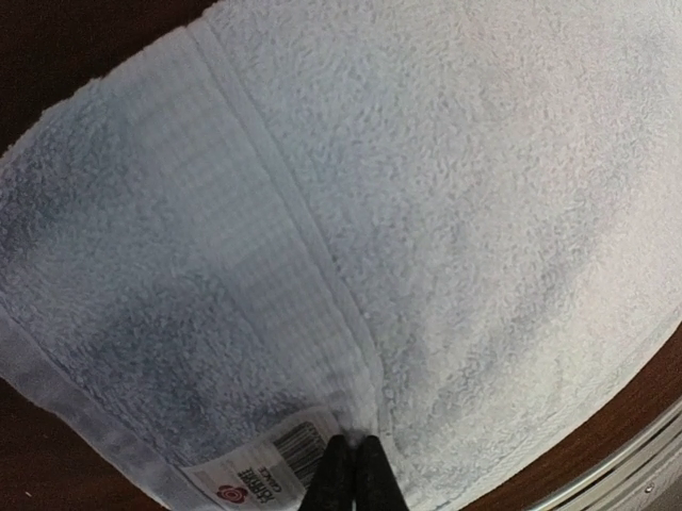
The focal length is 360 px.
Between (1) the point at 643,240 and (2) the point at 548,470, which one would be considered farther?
(2) the point at 548,470

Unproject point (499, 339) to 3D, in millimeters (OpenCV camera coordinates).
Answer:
(47, 23, 104)

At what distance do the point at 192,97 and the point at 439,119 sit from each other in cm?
6.1

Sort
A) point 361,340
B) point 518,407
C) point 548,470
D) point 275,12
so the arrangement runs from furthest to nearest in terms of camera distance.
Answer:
point 548,470 → point 518,407 → point 361,340 → point 275,12

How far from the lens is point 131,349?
8.3 cm

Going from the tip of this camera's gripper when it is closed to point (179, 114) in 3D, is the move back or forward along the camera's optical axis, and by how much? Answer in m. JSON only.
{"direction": "back", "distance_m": 0.019}

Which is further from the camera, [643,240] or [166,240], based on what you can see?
[643,240]

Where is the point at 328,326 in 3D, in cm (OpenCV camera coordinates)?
(-0.5, 1.6, 9.1)

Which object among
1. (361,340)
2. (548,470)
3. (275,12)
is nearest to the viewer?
(275,12)

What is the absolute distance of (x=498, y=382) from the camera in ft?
0.356

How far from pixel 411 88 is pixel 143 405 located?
11.4cm

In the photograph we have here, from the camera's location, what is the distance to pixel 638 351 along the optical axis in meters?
0.129

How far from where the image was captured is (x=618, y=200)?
0.104 m

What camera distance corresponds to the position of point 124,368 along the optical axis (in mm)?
84

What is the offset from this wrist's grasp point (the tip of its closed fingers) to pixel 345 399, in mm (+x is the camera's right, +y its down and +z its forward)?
(-2, -15, 4)

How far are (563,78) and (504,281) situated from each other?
68mm

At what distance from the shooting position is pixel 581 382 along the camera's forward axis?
121mm

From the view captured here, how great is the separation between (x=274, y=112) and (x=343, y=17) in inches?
1.18

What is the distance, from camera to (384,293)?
9.3cm

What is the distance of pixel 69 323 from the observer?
7.7 centimetres

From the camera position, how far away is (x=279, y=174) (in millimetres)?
81

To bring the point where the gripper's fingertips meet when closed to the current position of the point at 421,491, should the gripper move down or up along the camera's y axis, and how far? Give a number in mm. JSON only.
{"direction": "down", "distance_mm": 34}

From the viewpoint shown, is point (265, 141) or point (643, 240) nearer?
point (265, 141)

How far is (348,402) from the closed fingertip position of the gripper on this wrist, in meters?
0.015

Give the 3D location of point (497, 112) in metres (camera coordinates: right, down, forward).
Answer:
(0.040, -0.042, 0.086)

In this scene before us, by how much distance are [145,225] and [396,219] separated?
6.3 cm

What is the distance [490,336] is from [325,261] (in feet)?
0.185
